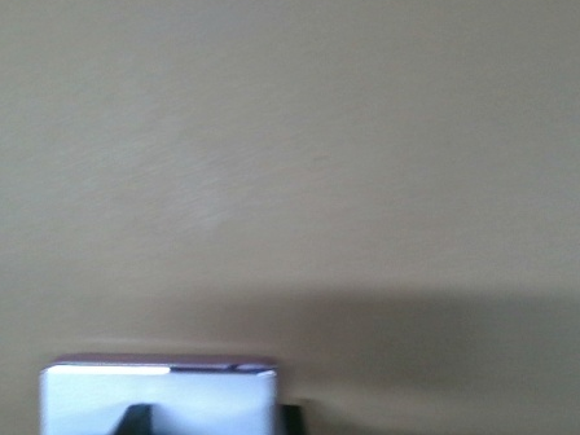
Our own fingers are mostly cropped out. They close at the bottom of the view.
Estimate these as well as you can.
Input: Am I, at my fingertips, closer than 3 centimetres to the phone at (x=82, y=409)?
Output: No.
